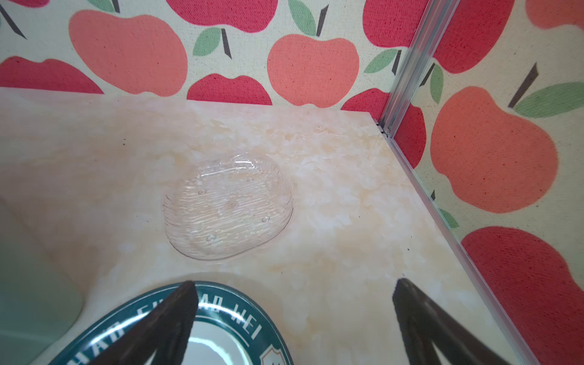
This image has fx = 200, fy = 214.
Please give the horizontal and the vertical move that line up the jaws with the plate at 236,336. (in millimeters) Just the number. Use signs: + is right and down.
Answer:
-47, 98
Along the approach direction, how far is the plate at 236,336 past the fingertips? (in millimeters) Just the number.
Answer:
32
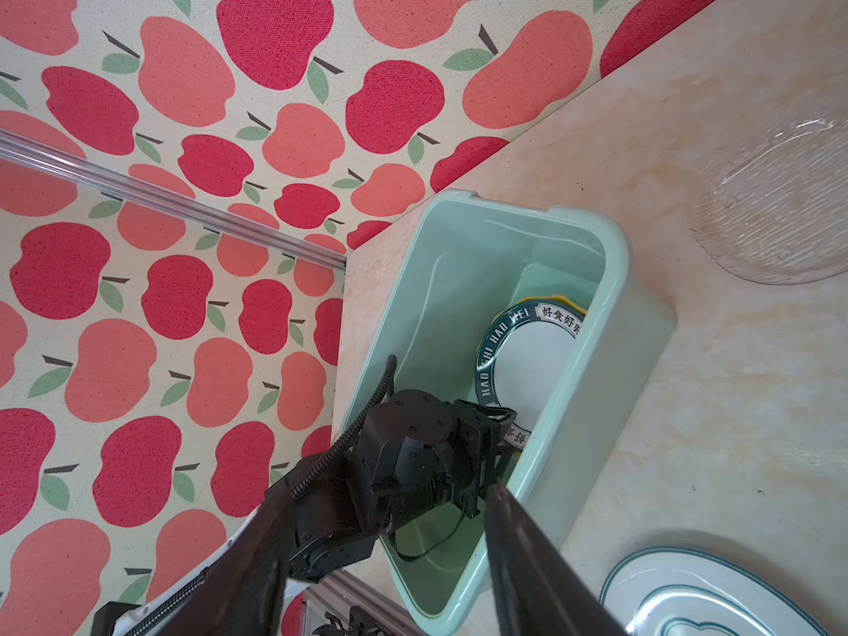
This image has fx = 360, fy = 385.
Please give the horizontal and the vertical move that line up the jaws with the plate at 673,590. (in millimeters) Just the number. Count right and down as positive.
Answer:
261, 275
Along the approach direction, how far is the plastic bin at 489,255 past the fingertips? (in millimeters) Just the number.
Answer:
402
